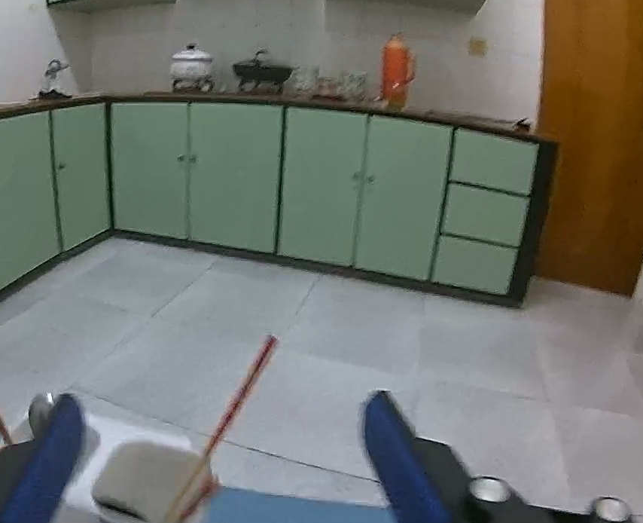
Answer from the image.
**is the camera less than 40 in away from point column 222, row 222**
nope

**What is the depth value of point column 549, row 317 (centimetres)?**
Measured from the camera, point column 549, row 317 is 203.1 cm away.

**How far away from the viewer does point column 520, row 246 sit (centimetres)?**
Along the camera's viewing axis, point column 520, row 246 is 196.3 cm out.

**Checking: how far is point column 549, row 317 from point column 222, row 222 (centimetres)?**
Taking depth into account, point column 549, row 317 and point column 222, row 222 are 167.1 cm apart.

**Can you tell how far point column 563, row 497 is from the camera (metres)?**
The distance from the camera to point column 563, row 497 is 1.023 m.

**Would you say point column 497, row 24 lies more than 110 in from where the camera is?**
nope

